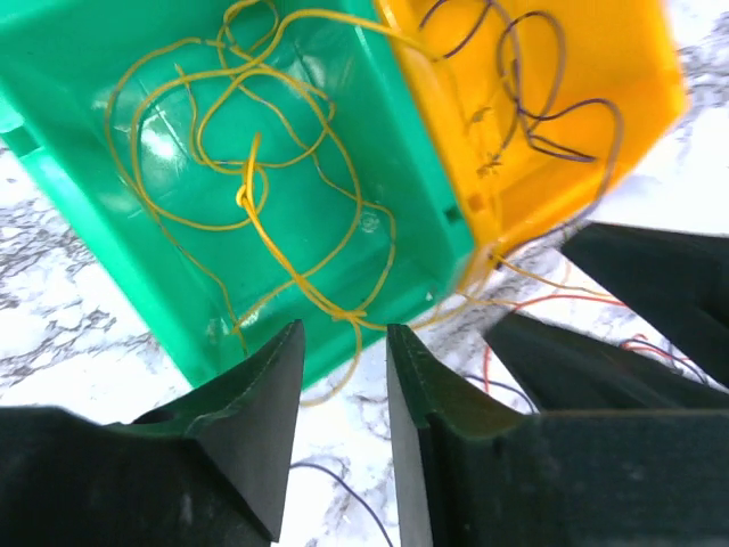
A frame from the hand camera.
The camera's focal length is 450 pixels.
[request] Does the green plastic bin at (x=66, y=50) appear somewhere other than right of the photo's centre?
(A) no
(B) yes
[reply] (B)
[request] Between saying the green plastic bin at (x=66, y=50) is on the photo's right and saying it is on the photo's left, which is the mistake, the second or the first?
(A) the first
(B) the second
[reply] (A)
